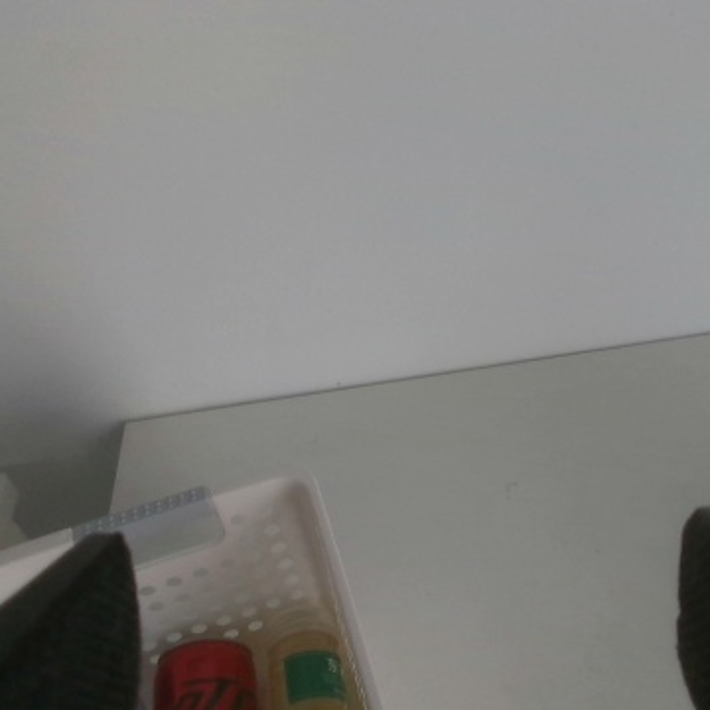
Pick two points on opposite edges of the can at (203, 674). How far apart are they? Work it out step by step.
Physical size: about 5.4 cm
Edges: (156, 674), (255, 674)
Size in pixels = 255 - 156 = 99 px
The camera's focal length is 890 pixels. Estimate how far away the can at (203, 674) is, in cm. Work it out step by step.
Depth = focal length * physical size / size in pixels = 890 * 5.4 / 99 = 48.5 cm
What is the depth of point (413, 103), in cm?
54.2
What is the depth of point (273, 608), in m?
0.517
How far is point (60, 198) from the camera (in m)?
0.567
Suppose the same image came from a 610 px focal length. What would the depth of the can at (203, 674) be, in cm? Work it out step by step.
Depth = focal length * physical size / size in pixels = 610 * 5.4 / 99 = 33.3 cm
